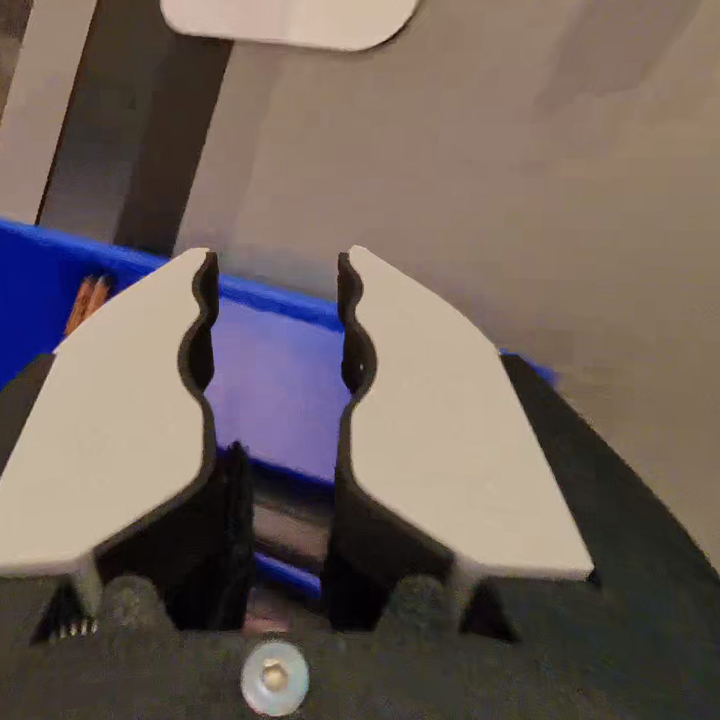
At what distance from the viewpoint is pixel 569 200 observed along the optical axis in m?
0.27

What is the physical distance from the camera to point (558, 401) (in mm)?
91

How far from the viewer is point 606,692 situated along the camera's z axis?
0.06m

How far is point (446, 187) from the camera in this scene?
11.06 inches

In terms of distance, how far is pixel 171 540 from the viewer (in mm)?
69

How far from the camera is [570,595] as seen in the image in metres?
0.07

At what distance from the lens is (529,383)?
9.3 centimetres

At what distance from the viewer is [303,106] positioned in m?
0.30

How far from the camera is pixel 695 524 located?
0.26 metres
